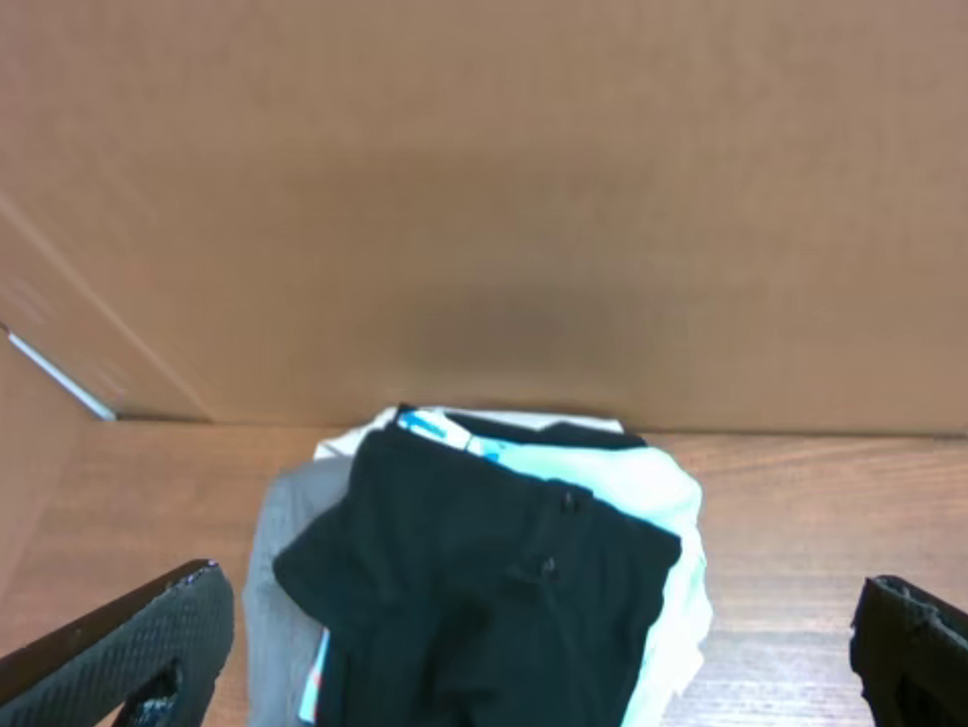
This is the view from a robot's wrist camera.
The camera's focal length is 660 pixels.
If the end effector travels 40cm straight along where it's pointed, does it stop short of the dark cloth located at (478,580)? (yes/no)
no
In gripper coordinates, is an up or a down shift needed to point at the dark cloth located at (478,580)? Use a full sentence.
To aim directly at the dark cloth located at (478,580), the end effector must shift, in its own frame, down.
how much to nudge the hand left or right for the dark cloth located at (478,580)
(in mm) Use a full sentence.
With respect to the gripper tips, the lateral displacement of the dark cloth located at (478,580) is 35mm to the left.
